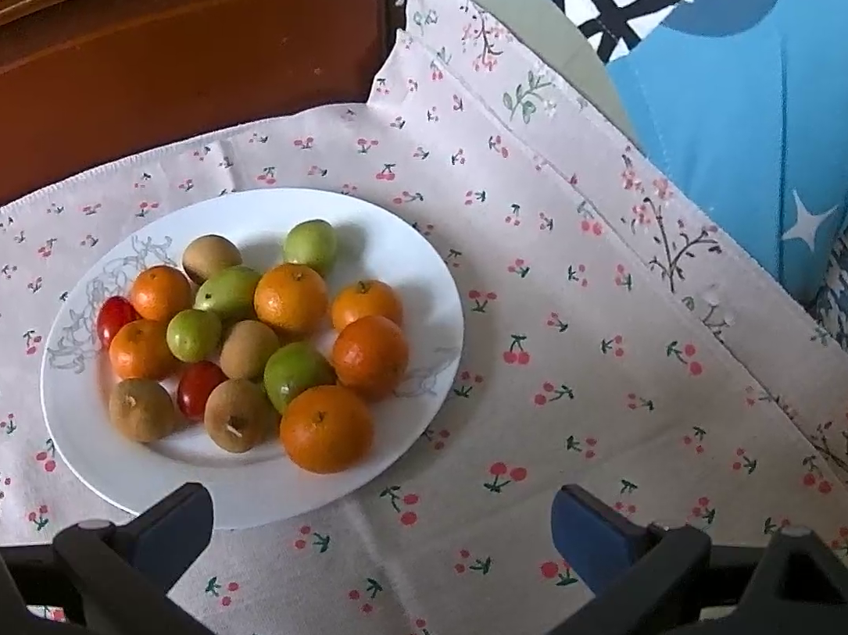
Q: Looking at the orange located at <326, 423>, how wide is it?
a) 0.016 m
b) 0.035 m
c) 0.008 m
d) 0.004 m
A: b
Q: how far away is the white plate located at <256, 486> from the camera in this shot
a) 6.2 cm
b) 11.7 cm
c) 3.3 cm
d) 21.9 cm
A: d
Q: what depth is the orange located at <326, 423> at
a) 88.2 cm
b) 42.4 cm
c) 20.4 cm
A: c
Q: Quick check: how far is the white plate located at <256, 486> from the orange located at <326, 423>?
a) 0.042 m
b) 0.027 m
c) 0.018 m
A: a
